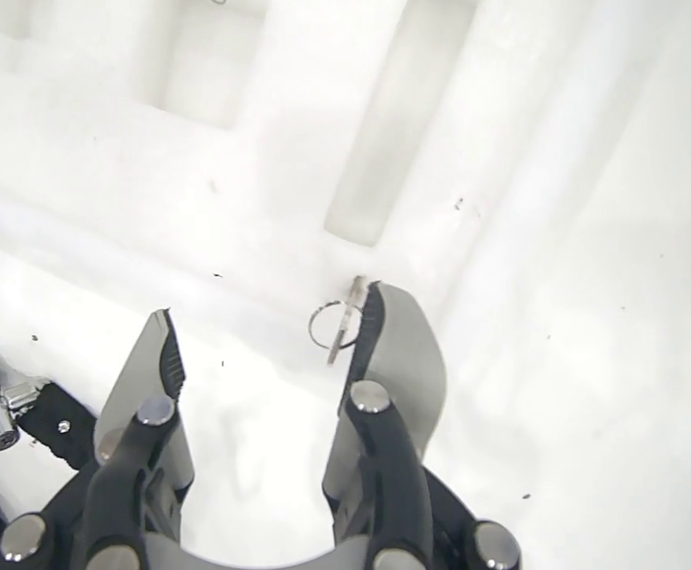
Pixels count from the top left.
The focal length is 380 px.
In camera coordinates, the key at pixel <343, 323> has a depth of 0.166 meters.
Ranking point <25, 196> and point <673, 421> by depth, the farther comes out as point <673, 421>.
In terms of distance to the camera, between point <156, 166> and point <642, 334> the larger belongs to point <642, 334>.
Seen from the camera, point <39, 290> lies at a depth of 0.208 meters.
